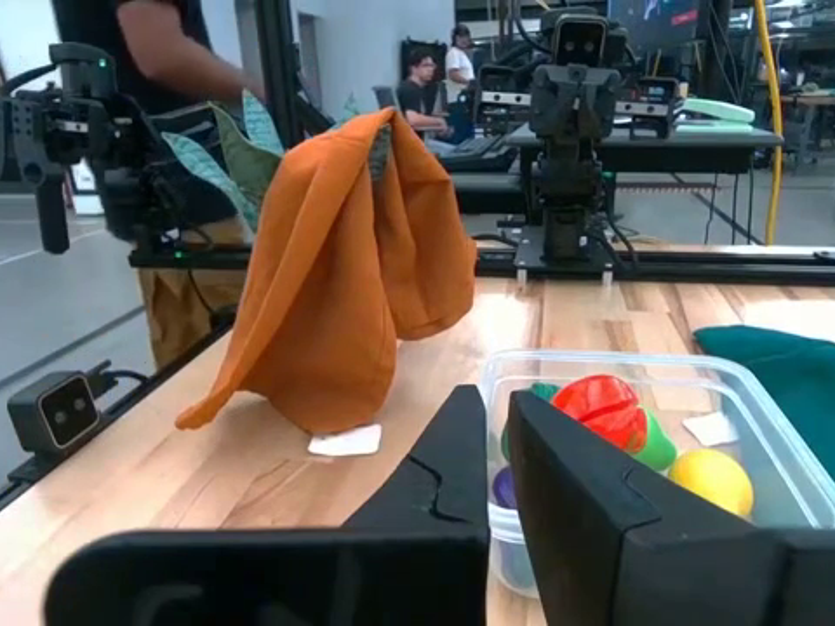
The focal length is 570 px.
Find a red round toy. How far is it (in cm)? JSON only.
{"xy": [599, 400], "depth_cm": 30.6}
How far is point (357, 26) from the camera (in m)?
4.636
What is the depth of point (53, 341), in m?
2.681
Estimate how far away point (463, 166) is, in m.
1.188
